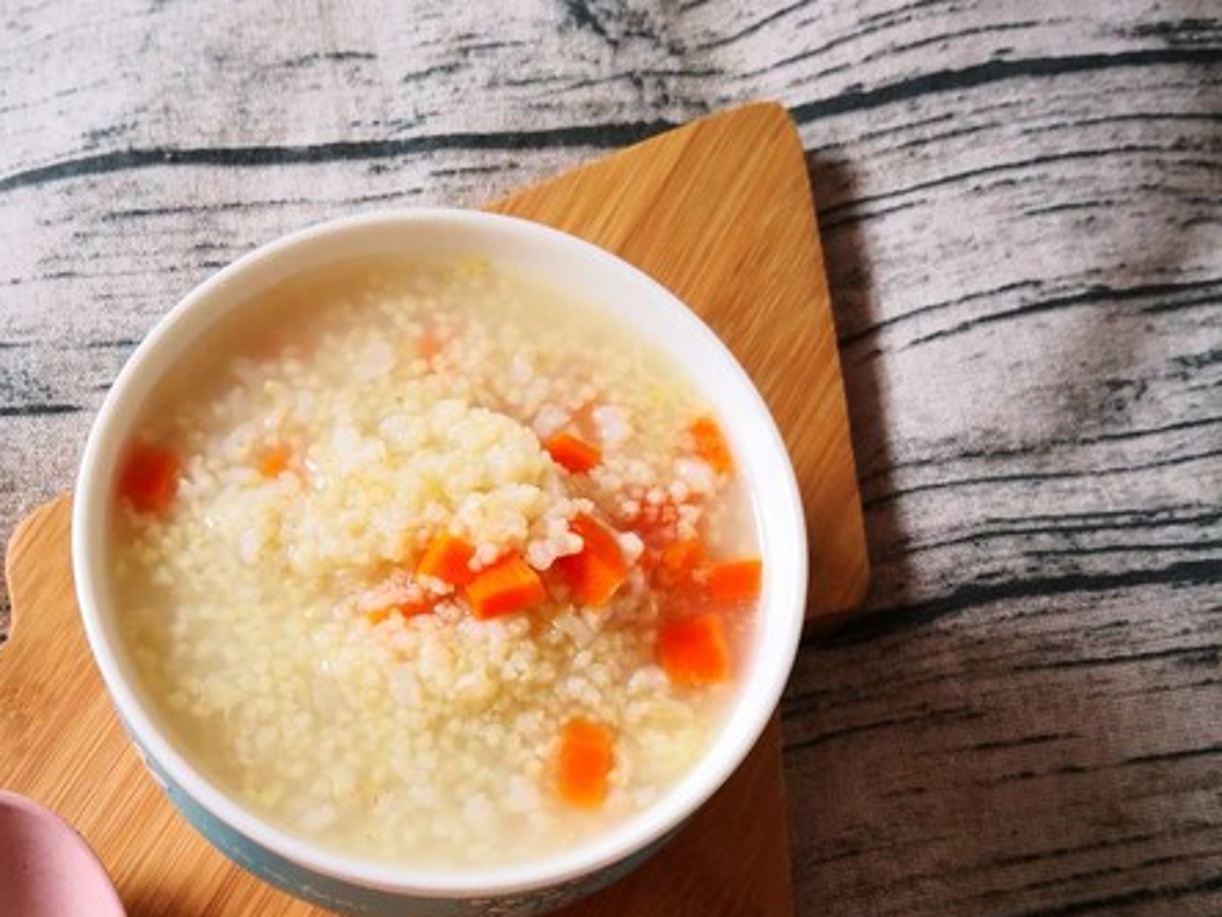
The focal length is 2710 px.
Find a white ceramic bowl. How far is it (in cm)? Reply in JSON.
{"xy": [444, 882], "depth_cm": 39.8}
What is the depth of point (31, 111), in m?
0.508
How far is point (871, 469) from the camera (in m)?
0.496
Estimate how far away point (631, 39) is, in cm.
51.4
